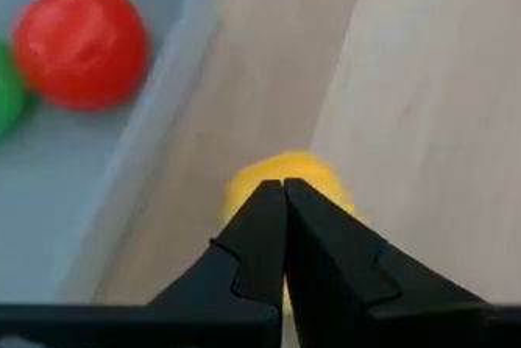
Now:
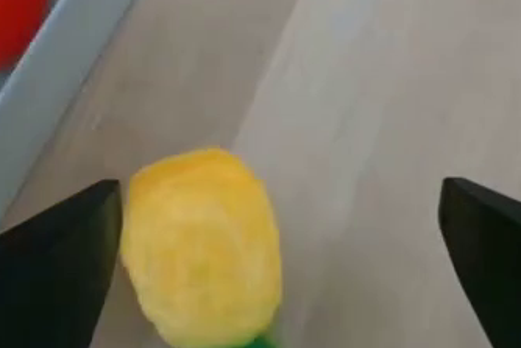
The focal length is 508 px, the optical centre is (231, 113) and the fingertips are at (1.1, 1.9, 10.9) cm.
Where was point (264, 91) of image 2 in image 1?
[331, 99]
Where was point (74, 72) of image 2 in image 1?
[176, 100]
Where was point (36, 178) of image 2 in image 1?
[154, 185]
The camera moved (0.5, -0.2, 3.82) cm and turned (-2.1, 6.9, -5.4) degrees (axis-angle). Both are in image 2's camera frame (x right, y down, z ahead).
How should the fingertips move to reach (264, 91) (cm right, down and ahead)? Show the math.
Match in image 1: (331, 99)
Lens distortion: small
Corrected for the turn = (331, 99) rotated by (2.1, -6.9, 5.4) degrees = (271, 87)
Disparity in x = 271 − 264 = 7 px, too small to triangulate
Estimated depth ≈ 18.9 cm
Right of the camera = (x − centre x) × depth / focal length = (264 − 231) × 18.9 / 508 = 1.2 cm
Down from the camera = (y − centre y) × depth / focal length = (91 − 113) × 18.9 / 508 = -0.8 cm
Offset = (right, down, depth) − fingertips = (1.2, -0.8, 18.9) − (1.1, 1.9, 10.9) = (0.1, -2.7, 8.0) cm
Between the fingers? no
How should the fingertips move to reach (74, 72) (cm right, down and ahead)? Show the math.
Match in image 1: (176, 100)
Lens distortion: small
Corrected for the turn = (176, 100) rotated by (2.1, -6.9, 5.4) degrees = (115, 73)
Disparity in x = 115 − 74 = 41 px
Pixels from centre = 115 − 231 = -116 px
Depth = (focal length × move right − pixels from centre × move ahead) / disparity = (508 × 0.5 − (-116) × 3.82) / 41 = (254 − (-443.12)) / 41 = 697.12 / 41 = 17.0 cm
Right of the camera = (x − centre x) × depth / focal length = (74 − 231) × 17.0 / 508 = -5.3 cm
Down from the camera = (y − centre y) × depth / focal length = (72 − 113) × 17.0 / 508 = -1.4 cm
Offset = (right, down, depth) − fingertips = (-5.3, -1.4, 17.0) − (1.1, 1.9, 10.9) = (-6.4, -3.3, 6.1) cm
Between the fingers? no
